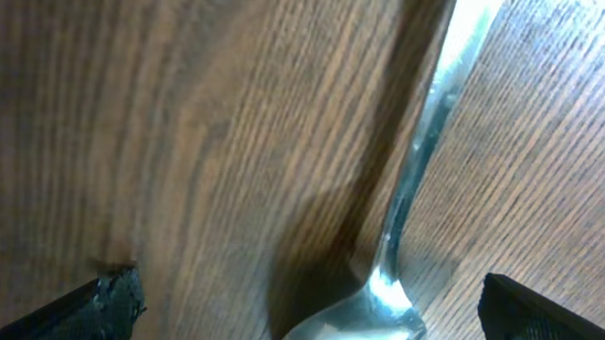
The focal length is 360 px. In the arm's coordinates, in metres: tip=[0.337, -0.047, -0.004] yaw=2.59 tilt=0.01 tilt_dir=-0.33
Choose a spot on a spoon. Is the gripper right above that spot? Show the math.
Spoon: pixel (369, 326)
Going straight down, the gripper lands at: (305, 272)
Gap right in the picture ~ 0.019 m
Gap up in the picture ~ -0.021 m
Picture right, in the arm's axes = (cos(yaw), sin(yaw)) = (cos(2.59), sin(2.59)) = (-0.852, 0.524)
Picture up, in the arm's axes = (-sin(yaw), cos(yaw)) = (-0.524, -0.852)
Move = gap right * picture right + gap up * picture up = 0.019 * (-0.852, 0.524) + (-0.021) * (-0.524, -0.852) = (-0.005, 0.028) m
Target = tip + move = (0.337, -0.047) + (-0.005, 0.028) = (0.332, -0.019) m
Distance to move = sqrt((-0.005)**2 + 0.028**2) = 0.028 m
Lined up (within 0.02 m)? 0.028 >= 0.02, so no
